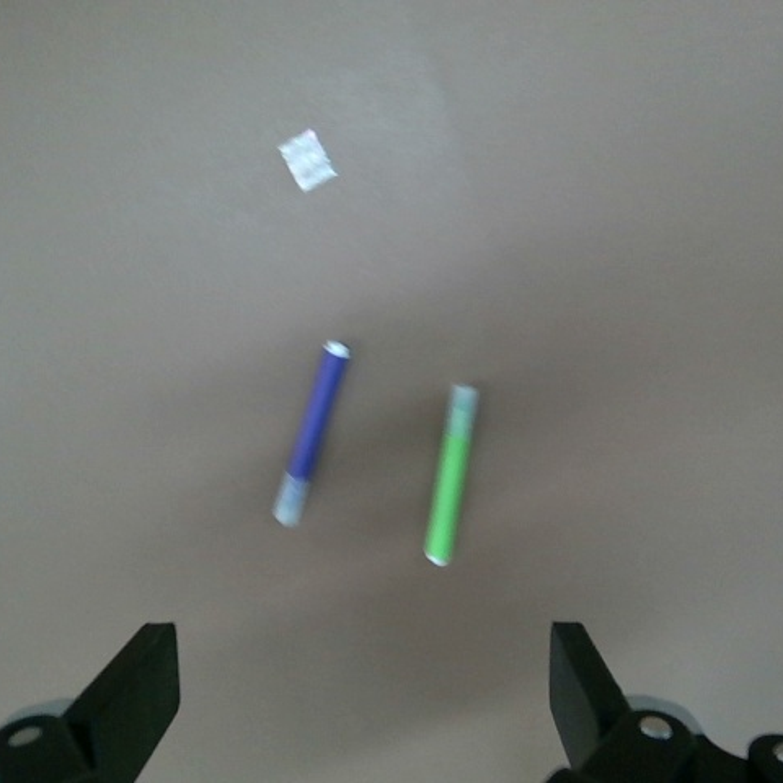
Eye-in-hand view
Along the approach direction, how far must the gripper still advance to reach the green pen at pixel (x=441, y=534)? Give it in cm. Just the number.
28.3
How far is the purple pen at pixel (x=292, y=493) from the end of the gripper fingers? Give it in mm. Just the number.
287
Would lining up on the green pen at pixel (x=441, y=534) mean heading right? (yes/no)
Yes.
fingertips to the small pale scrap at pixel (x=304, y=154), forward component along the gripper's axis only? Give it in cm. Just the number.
23.9
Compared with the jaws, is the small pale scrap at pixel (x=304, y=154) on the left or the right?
left
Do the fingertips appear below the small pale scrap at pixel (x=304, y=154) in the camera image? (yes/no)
Yes.
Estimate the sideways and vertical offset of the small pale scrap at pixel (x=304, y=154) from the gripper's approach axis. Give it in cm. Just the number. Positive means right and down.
(-5.2, -19.2)
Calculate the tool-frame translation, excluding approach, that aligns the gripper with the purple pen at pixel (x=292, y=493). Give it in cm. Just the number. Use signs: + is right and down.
(-6.9, 2.9)
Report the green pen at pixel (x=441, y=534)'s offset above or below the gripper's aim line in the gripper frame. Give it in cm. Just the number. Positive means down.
5.9
